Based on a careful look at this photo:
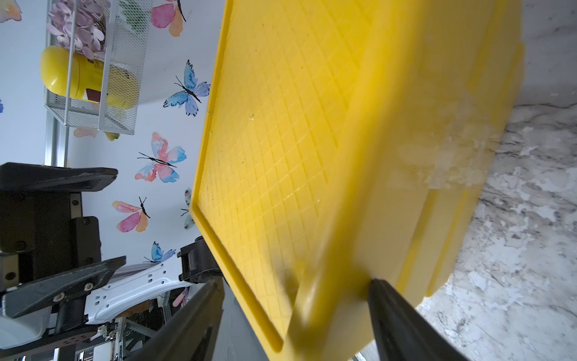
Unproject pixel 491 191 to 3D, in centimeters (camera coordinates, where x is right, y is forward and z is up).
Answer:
(20.6, 20.6, -1.1)

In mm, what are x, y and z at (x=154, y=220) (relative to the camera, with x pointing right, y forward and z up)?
(-443, 658, -125)

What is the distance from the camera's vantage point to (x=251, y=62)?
141 mm

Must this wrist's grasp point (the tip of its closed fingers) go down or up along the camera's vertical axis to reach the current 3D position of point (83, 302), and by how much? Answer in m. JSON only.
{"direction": "down", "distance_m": 0.163}

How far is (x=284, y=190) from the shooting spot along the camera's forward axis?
0.343 ft

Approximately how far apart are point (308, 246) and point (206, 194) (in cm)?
14.0

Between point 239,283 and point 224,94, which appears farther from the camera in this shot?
point 224,94

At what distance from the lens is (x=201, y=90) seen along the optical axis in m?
0.61

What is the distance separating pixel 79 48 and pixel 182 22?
0.926ft

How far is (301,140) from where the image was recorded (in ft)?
0.31

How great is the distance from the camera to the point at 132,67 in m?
0.38

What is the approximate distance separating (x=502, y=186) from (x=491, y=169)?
0.058 feet

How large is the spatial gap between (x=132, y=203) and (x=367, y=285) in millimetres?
728

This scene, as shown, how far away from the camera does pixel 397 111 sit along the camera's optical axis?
6.5 centimetres

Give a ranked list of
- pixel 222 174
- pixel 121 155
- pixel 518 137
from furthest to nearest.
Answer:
pixel 121 155
pixel 518 137
pixel 222 174

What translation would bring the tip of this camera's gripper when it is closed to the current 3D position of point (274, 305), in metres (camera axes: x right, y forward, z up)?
(-0.009, 0.012, -0.012)

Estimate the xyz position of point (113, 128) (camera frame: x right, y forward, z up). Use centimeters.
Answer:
(-34.0, 38.7, 9.1)

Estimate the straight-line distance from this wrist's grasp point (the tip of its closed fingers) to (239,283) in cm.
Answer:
5.2

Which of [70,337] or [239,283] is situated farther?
[70,337]

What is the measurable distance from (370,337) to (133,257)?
792 mm

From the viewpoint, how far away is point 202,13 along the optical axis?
21.30 inches

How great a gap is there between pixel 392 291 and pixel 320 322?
0.03 m

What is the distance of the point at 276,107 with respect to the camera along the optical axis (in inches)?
4.43

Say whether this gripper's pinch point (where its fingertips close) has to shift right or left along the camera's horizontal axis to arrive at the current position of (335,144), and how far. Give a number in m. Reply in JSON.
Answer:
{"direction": "right", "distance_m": 0.017}

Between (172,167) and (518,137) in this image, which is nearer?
(518,137)

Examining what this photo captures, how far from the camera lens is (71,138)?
0.48 meters

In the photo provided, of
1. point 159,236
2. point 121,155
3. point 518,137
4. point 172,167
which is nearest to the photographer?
point 518,137
